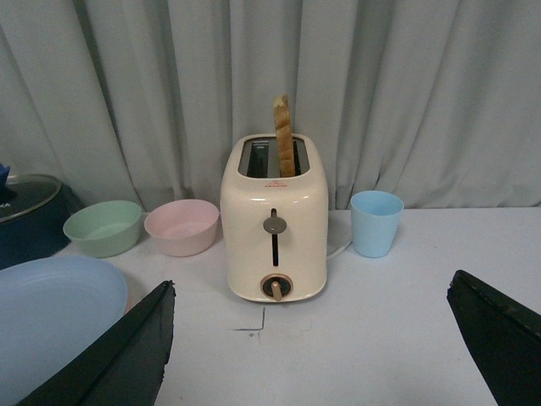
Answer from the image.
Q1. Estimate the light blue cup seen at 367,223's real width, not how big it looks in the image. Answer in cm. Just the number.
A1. 6.5

